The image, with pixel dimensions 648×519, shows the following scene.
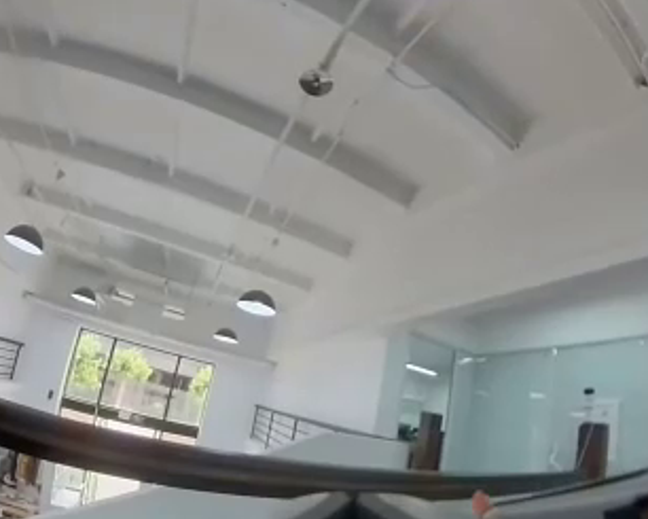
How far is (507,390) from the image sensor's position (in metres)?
3.588

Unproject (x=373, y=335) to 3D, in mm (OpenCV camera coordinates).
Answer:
(632, 954, 3931)

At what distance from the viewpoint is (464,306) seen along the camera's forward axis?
2.674 m

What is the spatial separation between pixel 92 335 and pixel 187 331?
1859mm

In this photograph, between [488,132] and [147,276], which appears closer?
[488,132]

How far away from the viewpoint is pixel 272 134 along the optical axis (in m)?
3.210

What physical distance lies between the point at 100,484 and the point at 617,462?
25.808 feet

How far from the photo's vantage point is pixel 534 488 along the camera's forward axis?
808 mm

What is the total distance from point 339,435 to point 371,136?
2.803m

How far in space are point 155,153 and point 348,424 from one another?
4239 millimetres

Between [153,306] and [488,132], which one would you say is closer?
[488,132]

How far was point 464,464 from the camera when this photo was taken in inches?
137.98

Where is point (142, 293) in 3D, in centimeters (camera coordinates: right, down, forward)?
(-355.1, 54.0, 587.0)

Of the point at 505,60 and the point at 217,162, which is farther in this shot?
the point at 217,162

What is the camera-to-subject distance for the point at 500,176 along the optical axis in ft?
9.257

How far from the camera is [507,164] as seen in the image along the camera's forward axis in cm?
279.9

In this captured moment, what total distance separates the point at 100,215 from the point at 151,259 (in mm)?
1326

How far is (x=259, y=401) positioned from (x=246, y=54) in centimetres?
561.8

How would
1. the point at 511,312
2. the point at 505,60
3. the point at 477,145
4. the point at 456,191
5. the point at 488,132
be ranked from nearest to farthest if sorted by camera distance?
the point at 505,60 → the point at 488,132 → the point at 477,145 → the point at 456,191 → the point at 511,312

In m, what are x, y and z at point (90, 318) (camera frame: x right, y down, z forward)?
(-4.465, 0.921, 5.327)

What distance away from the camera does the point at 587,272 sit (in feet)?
5.752

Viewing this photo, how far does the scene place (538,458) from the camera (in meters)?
2.754

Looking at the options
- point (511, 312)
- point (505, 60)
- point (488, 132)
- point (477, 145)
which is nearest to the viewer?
point (505, 60)
